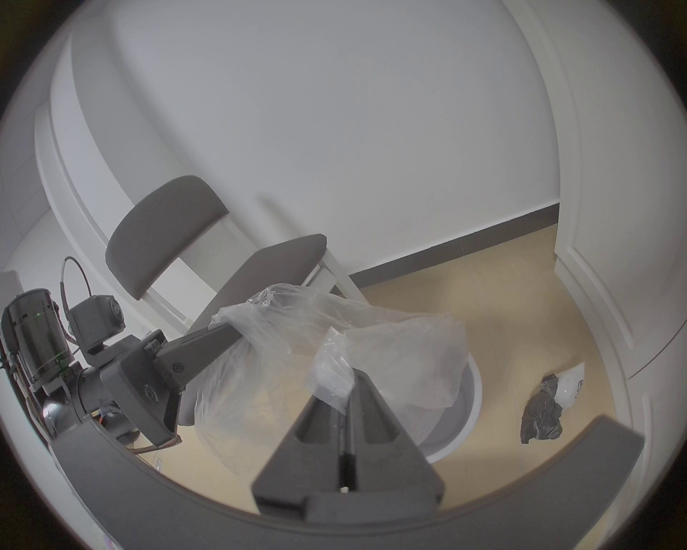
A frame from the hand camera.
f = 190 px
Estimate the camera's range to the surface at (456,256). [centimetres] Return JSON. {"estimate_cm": 65.0}
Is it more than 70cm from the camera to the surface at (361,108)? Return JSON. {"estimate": false}
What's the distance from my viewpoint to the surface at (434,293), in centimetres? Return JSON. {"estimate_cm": 61.7}
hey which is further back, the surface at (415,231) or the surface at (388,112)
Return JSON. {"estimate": "surface at (415,231)"}
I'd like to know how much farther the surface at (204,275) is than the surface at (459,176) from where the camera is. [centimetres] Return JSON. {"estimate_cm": 10.8}
